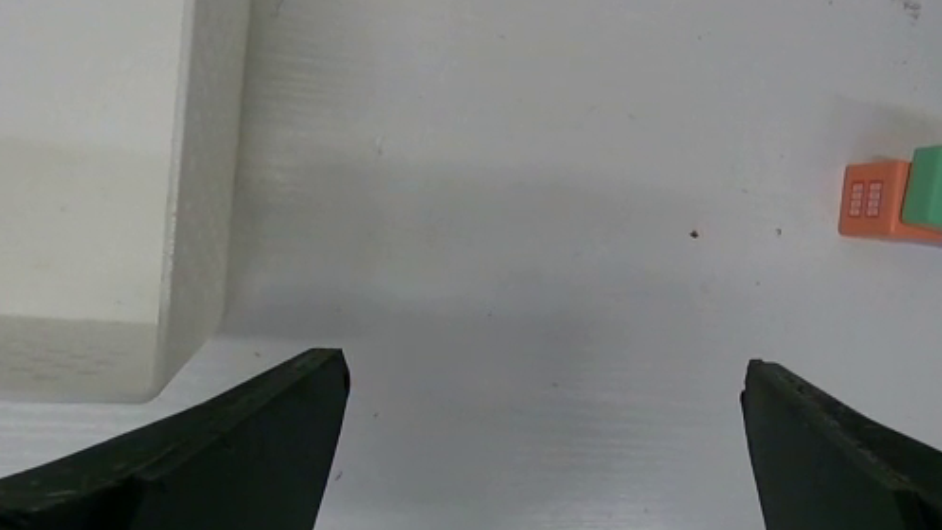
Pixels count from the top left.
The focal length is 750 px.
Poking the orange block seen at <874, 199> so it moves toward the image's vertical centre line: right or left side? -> Right
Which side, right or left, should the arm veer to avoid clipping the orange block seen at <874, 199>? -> Left
